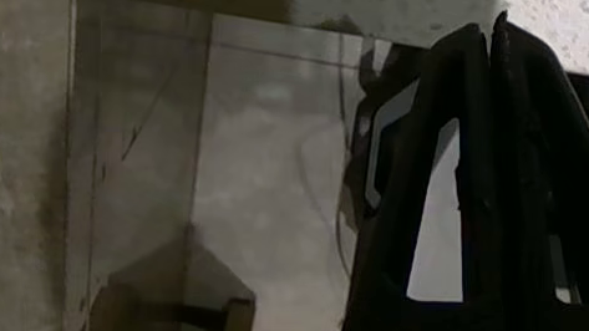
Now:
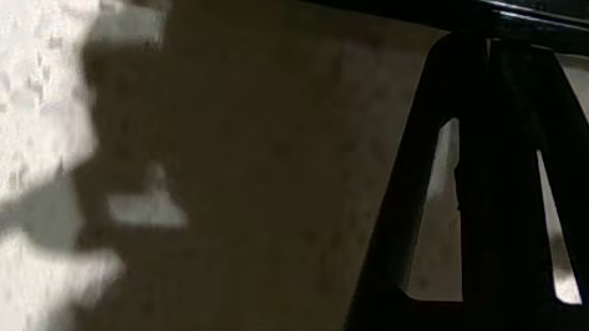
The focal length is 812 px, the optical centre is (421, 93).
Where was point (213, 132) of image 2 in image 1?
out of view
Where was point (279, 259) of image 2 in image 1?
out of view
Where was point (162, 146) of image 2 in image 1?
out of view
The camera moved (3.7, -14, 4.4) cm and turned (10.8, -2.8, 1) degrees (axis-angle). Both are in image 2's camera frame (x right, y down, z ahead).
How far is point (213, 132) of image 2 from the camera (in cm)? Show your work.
Match in image 1: out of view, so can't triangulate
Depth by eye ≈ 16.7 cm
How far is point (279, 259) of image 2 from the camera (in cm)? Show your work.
Match in image 1: out of view, so can't triangulate
Depth by eye ≈ 17.4 cm
